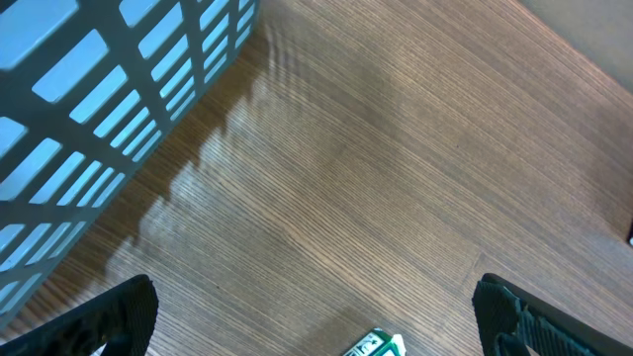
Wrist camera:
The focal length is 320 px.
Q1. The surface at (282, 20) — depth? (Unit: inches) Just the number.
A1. 12.2

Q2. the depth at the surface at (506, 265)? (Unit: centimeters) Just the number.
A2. 30.6

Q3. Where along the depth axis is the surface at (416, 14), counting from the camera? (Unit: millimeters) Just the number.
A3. 342

